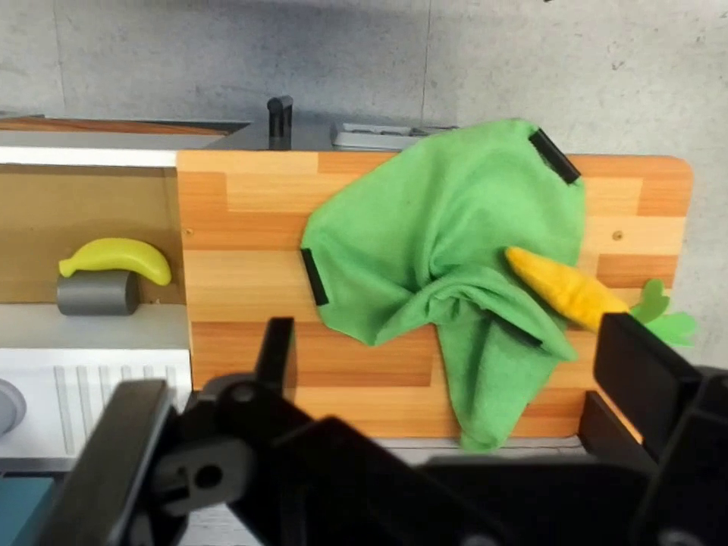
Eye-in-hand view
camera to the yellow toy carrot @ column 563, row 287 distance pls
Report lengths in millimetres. about 385mm
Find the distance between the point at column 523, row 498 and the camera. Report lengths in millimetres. about 87mm
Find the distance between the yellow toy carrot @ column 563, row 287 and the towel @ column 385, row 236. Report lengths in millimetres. about 128mm
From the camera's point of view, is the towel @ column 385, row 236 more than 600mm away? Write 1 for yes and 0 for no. 0
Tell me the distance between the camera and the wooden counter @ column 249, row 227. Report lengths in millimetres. about 428mm
